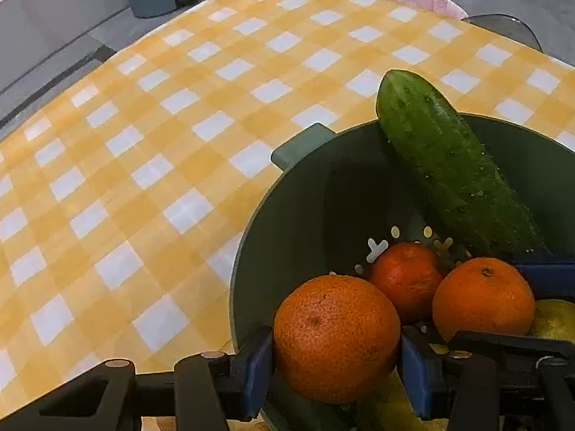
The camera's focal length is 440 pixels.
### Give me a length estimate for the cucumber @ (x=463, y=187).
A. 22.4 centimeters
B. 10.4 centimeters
B

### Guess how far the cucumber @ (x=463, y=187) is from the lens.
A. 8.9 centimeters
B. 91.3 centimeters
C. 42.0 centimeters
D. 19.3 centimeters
D

